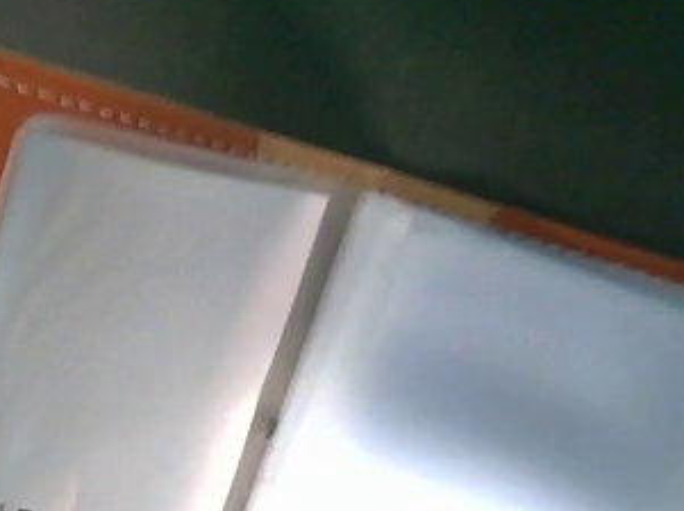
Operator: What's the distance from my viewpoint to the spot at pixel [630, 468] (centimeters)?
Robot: about 13.3 cm
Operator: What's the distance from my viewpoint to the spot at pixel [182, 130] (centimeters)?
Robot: about 13.2 cm
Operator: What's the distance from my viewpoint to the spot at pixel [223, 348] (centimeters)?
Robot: about 14.0 cm
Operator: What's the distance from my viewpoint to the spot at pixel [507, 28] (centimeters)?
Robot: about 14.6 cm
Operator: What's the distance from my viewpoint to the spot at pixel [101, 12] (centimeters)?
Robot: about 16.1 cm
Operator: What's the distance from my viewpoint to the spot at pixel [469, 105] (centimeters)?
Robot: about 14.7 cm
